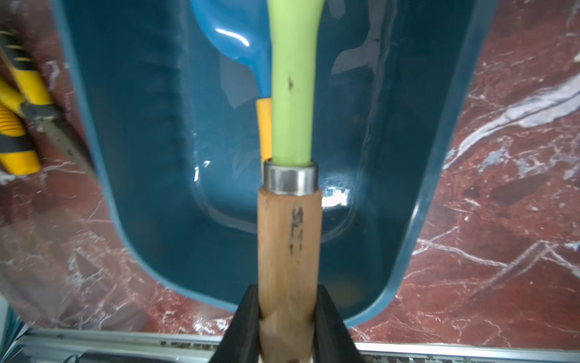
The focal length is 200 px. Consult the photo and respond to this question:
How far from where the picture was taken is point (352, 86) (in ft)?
0.429

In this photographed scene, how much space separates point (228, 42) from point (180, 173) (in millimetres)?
101

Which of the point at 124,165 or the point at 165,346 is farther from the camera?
the point at 165,346

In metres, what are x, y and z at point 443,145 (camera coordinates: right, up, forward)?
(0.056, 0.011, 0.072)

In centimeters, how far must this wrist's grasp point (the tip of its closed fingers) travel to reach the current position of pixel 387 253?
5.4

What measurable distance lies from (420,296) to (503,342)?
0.073 metres

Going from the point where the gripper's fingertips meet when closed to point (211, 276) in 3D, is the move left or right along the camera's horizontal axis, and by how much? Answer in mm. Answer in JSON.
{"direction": "left", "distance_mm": 53}

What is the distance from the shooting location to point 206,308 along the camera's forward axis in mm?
244

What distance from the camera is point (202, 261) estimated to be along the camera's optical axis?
156 mm

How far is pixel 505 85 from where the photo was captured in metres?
0.114

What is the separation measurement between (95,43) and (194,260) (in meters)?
0.134

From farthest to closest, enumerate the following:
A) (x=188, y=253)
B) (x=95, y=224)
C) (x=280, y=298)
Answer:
(x=95, y=224) > (x=188, y=253) > (x=280, y=298)

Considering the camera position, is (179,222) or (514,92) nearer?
(514,92)

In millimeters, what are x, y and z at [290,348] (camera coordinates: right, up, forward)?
(2, -55, 70)

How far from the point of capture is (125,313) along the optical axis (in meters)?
0.291

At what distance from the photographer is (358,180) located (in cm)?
14.8

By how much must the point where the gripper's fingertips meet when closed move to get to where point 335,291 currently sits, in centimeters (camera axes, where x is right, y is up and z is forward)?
(3.2, -1.6, 3.4)

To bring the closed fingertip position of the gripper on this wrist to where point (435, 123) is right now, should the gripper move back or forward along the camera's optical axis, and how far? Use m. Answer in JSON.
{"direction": "back", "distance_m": 0.022}

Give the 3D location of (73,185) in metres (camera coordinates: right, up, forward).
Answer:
(-0.235, -0.007, 0.227)

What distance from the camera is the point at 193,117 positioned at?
6.30 inches

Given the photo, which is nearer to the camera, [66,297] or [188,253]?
[188,253]

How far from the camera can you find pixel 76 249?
0.267 metres

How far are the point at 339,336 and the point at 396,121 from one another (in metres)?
0.099

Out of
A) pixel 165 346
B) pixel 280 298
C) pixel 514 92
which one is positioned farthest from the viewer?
pixel 165 346

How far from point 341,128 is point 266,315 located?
0.113 m

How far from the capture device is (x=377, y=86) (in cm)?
12.7

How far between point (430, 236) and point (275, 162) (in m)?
0.150
